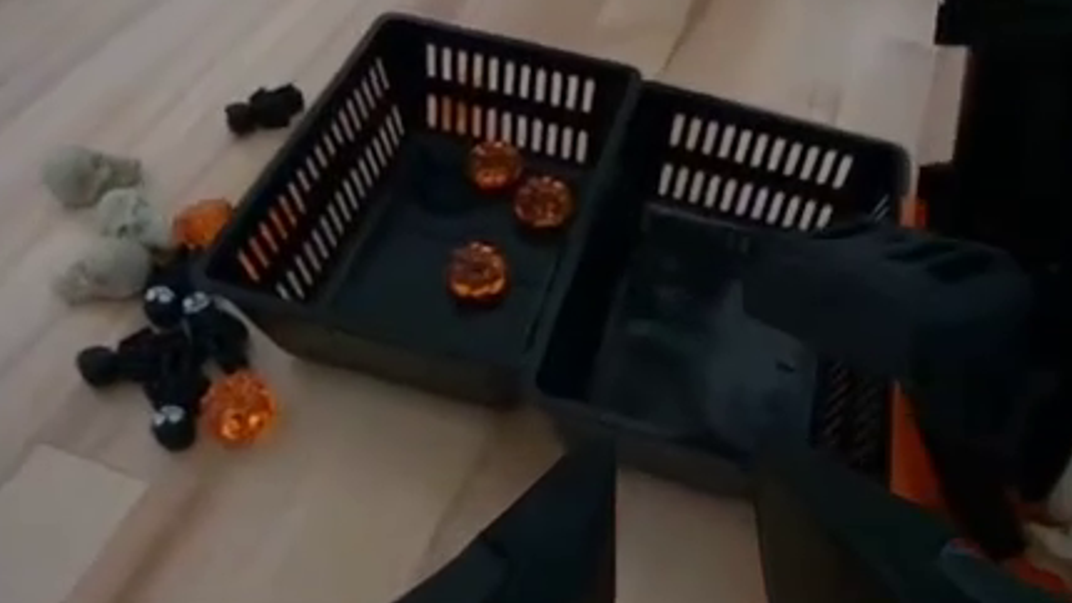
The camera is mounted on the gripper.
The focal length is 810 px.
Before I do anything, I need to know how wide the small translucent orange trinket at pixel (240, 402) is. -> Looks like 2.3 cm.
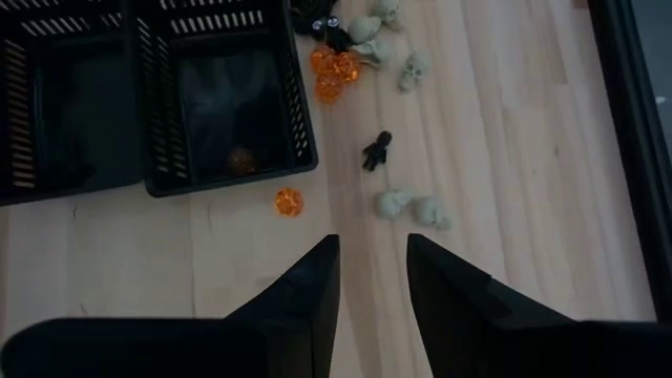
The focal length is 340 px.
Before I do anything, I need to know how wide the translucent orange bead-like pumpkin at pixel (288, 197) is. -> Looks like 2.1 cm.
